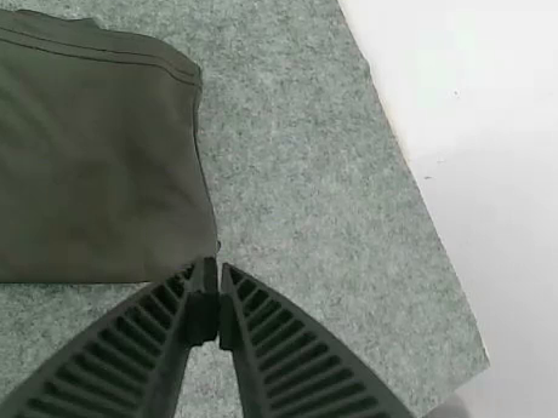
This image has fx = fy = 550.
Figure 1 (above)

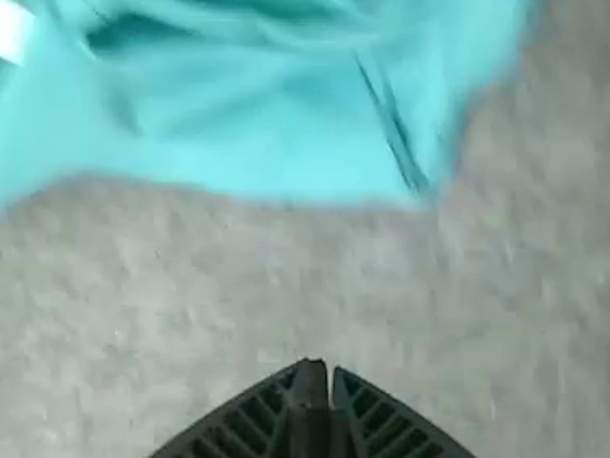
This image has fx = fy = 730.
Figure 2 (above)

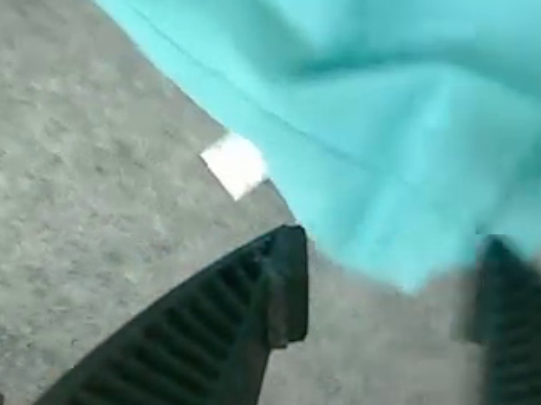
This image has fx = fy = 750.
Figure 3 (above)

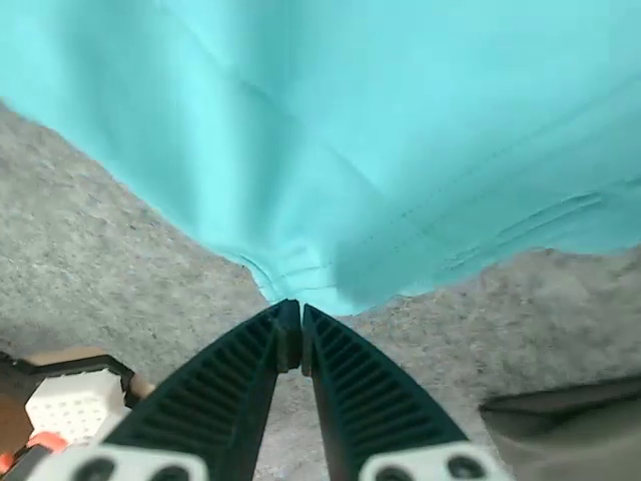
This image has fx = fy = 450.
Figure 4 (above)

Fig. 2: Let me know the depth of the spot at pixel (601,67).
8.7 inches
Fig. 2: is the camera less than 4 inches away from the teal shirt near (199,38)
Nope
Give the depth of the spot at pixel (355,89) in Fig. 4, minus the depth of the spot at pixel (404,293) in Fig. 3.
-4.5 inches
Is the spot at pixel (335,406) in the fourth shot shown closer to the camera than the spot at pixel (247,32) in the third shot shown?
Yep
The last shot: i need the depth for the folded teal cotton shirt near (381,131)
5.4 inches
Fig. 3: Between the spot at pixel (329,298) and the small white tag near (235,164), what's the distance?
2.2 inches
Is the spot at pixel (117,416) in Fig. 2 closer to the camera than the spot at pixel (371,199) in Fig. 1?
Yep
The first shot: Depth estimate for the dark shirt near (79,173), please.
13.2 inches
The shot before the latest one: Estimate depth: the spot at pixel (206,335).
4.2 inches
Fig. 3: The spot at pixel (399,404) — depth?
10.5 inches
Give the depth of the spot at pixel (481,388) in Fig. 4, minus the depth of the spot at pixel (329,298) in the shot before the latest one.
-1.6 inches
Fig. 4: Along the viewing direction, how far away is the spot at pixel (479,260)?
6.0 inches
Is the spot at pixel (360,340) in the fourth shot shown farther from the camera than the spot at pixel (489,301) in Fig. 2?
Nope
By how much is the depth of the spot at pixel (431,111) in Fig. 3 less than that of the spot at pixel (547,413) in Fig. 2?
1.6 inches
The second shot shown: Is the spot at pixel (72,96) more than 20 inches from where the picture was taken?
Nope
